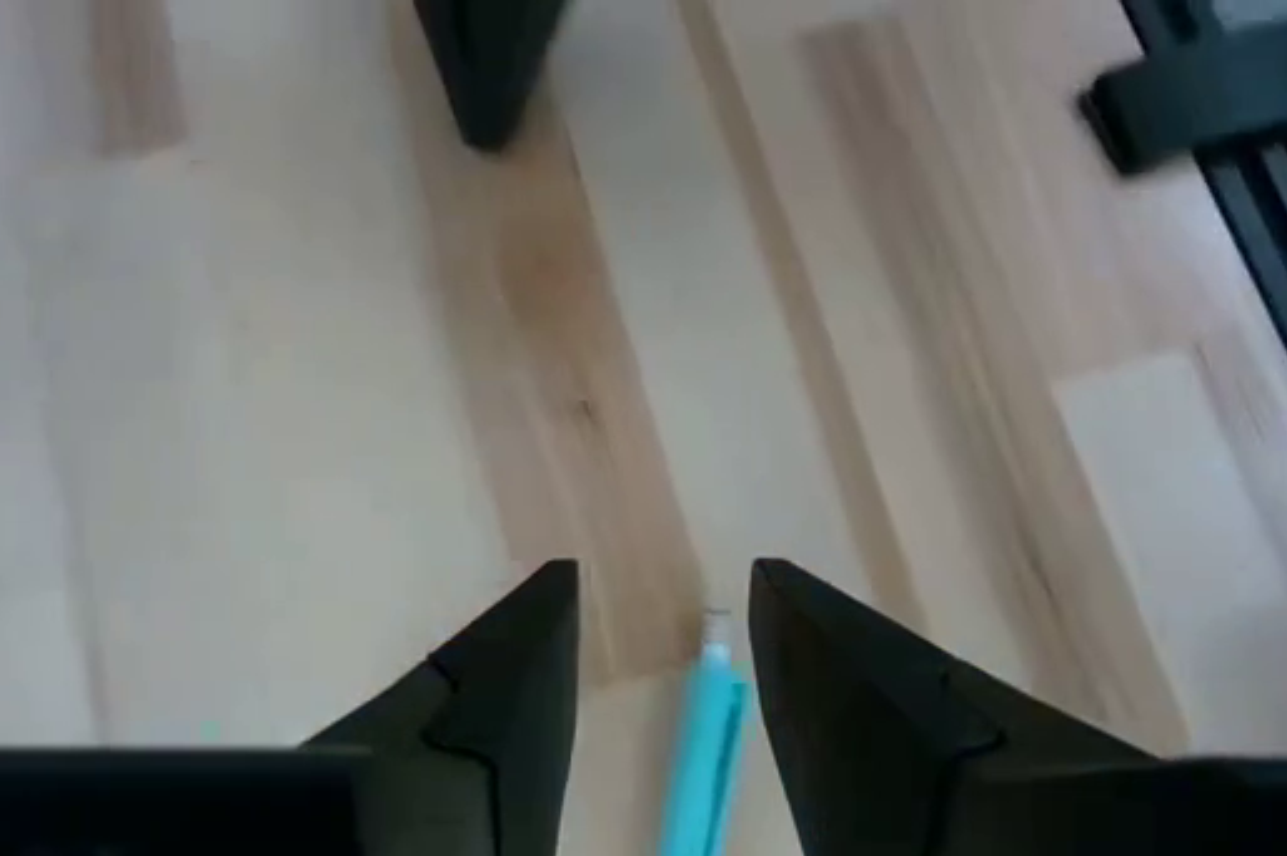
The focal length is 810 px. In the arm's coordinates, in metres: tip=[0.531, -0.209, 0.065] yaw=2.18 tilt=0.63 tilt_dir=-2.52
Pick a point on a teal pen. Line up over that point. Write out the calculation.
Teal pen: at (717, 692)
Spot straight below the gripper: (650, 633)
Error right in the picture ≈ 0.013 m
Error up in the picture ≈ -0.013 m
Picture right, in the arm's axes = (cos(yaw), sin(yaw)) = (cos(2.18), sin(2.18)) = (-0.572, 0.820)
Picture up, in the arm's axes = (-sin(yaw), cos(yaw)) = (-0.820, -0.572)
Move = error right × picture right + error up × picture up = 0.013 × (-0.572, 0.820) + (-0.013) × (-0.820, -0.572) = (0.003, 0.018) m
Goal = tip + move = (0.531, -0.209) + (0.003, 0.018) = (0.534, -0.191) m
Distance to move = √(0.003² + 0.018²) = 0.018 m
Lined up to begin with (within 0.02 m)? 0.018 < 0.02, so yes
